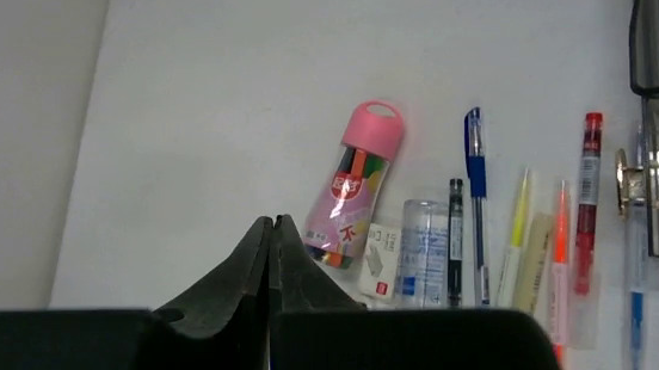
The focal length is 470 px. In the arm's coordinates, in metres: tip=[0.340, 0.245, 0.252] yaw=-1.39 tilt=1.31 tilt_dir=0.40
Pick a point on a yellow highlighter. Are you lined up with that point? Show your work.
Yellow highlighter: at (506, 291)
Where the gripper would land if it went straight down: (502, 282)
Offset right in the picture ≈ 0.001 m
Offset up in the picture ≈ -0.006 m
Picture right, in the arm's axes = (cos(yaw), sin(yaw)) = (cos(-1.39), sin(-1.39)) = (0.180, -0.984)
Picture up, in the arm's axes = (-sin(yaw), cos(yaw)) = (0.984, 0.180)
Move = offset right · picture right + offset up · picture up = 0.001 · (0.180, -0.984) + (-0.006) · (0.984, 0.180) = (-0.006, -0.002) m
Goal = tip + move = (0.340, 0.245) + (-0.006, -0.002) = (0.334, 0.243) m
Length of the move = √((-0.006)² + (-0.002)²) = 0.006 m
Lined up (within 0.02 m)? 0.006 < 0.02, so yes
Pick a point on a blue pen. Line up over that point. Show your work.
Blue pen: at (474, 143)
Where the gripper would land if it went straight down: (502, 282)
Offset right in the picture ≈ -0.001 m
Offset up in the picture ≈ 0.094 m
Picture right, in the arm's axes = (cos(yaw), sin(yaw)) = (cos(-1.39), sin(-1.39)) = (0.180, -0.984)
Picture up, in the arm's axes = (-sin(yaw), cos(yaw)) = (0.984, 0.180)
Move = offset right · picture right + offset up · picture up = -0.001 · (0.180, -0.984) + 0.094 · (0.984, 0.180) = (0.092, 0.018) m
Goal = tip + move = (0.340, 0.245) + (0.092, 0.018) = (0.432, 0.263) m
Length of the move = √(0.092² + 0.018²) = 0.094 m
Lined up before the move (within 0.02 m)? 0.094 ≥ 0.02, so no
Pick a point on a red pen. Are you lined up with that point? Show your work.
Red pen: at (583, 307)
Where the gripper would land if it went straight down: (502, 282)
Offset right in the picture ≈ 0.042 m
Offset up in the picture ≈ -0.018 m
Picture right, in the arm's axes = (cos(yaw), sin(yaw)) = (cos(-1.39), sin(-1.39)) = (0.180, -0.984)
Picture up, in the arm's axes = (-sin(yaw), cos(yaw)) = (0.984, 0.180)
Move = offset right · picture right + offset up · picture up = 0.042 · (0.180, -0.984) + (-0.018) · (0.984, 0.180) = (-0.010, -0.045) m
Goal = tip + move = (0.340, 0.245) + (-0.010, -0.045) = (0.330, 0.200) m
Length of the move = √((-0.010)² + (-0.045)²) = 0.046 m
Lined up (within 0.02 m)? 0.046 ≥ 0.02, so no
